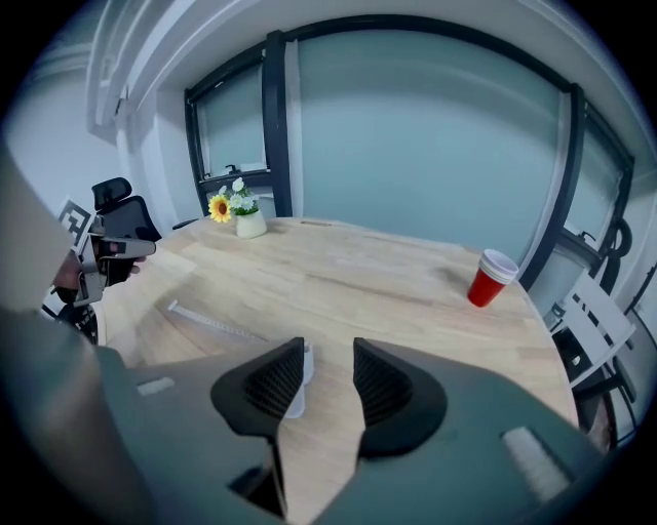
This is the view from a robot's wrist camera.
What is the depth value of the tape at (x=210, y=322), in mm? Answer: 211
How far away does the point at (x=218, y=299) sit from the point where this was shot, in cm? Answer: 25.2
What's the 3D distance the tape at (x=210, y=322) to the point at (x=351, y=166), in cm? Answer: 85.3
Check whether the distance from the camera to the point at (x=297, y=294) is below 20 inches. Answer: Yes.
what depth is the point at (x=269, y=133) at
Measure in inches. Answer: 25.5
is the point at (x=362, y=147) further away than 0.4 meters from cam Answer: Yes.
